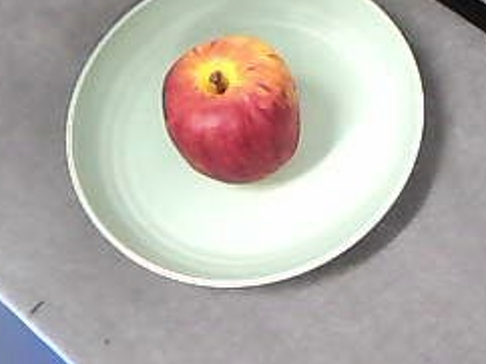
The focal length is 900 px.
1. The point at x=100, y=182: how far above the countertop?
1.7cm
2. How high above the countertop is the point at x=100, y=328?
0.0cm
